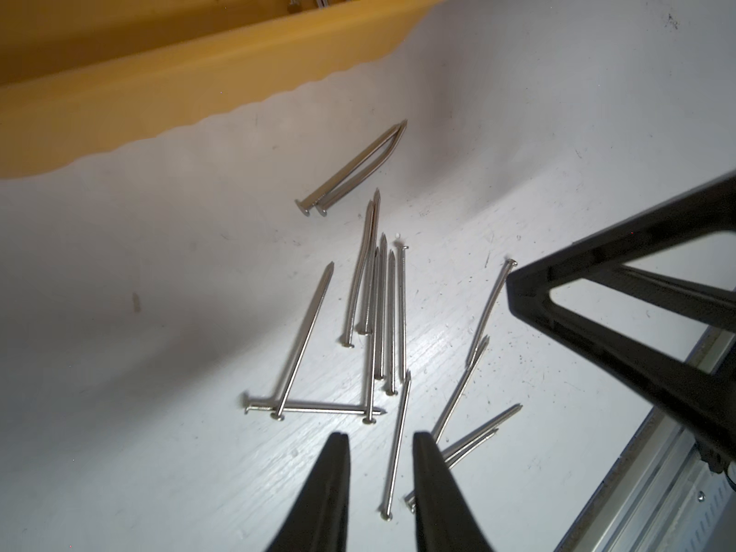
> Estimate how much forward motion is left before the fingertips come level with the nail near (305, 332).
0.064 m
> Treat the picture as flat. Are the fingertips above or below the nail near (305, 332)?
below
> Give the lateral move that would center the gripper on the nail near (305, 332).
left by 0.041 m
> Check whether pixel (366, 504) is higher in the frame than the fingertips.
no
